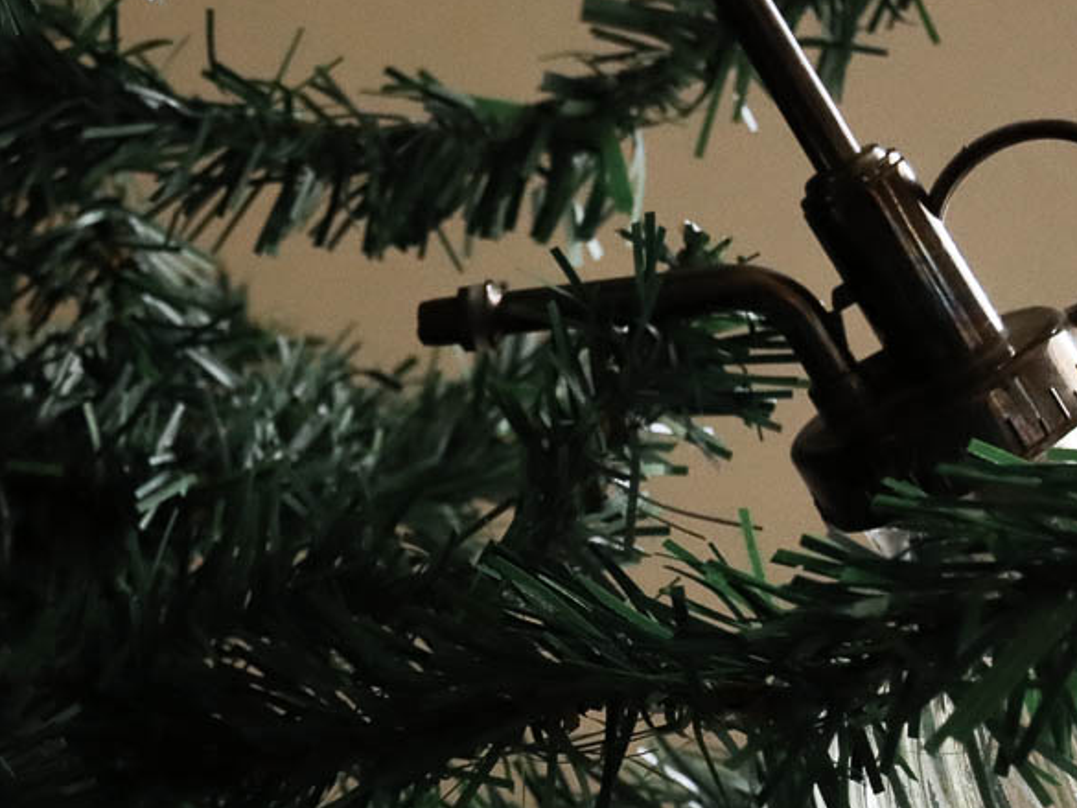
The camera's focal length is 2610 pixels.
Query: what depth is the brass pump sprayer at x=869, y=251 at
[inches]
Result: 13.2
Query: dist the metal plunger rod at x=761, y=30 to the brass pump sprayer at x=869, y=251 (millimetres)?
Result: 33
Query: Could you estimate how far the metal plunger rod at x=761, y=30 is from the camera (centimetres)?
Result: 34.0
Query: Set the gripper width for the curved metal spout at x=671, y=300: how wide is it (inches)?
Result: 0.3
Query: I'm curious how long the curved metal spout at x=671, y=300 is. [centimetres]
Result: 5.5
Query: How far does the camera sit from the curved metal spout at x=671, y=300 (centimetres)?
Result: 35.0
